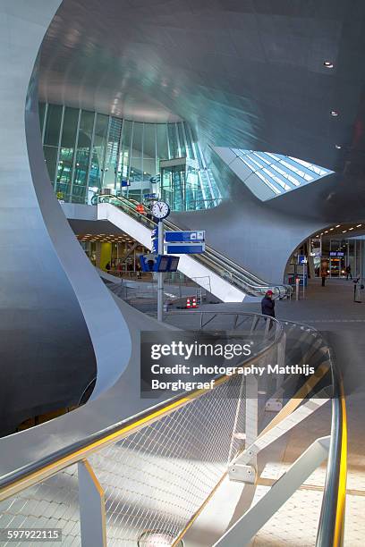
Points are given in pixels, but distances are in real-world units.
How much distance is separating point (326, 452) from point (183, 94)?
1671cm

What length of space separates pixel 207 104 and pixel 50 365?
10.3 meters

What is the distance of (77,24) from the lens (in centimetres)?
1589

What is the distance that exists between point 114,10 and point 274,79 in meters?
4.40

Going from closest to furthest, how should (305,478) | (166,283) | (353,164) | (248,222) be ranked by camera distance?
(305,478) < (353,164) < (166,283) < (248,222)

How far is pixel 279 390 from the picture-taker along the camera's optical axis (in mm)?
6254

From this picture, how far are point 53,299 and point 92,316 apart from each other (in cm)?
290

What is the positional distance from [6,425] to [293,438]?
38.9ft

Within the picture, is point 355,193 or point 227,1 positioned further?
point 355,193

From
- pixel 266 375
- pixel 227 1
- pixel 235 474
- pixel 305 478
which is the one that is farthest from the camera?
pixel 227 1

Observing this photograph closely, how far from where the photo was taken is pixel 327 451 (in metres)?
2.58

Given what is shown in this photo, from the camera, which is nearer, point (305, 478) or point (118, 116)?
point (305, 478)

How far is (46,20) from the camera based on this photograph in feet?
34.2

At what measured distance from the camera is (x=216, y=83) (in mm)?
14562

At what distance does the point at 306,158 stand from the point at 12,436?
17280mm

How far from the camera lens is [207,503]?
3.61 metres

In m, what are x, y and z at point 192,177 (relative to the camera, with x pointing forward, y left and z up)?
(41.91, -0.88, 8.18)

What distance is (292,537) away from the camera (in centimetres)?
292

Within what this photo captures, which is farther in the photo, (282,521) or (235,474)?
(235,474)

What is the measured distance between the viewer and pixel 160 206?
1509cm

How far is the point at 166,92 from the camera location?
19047mm

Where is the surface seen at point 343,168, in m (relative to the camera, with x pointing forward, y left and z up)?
(21.14, -6.89, 4.51)

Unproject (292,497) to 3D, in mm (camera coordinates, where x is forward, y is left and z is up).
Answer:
(3377, -757, -1536)
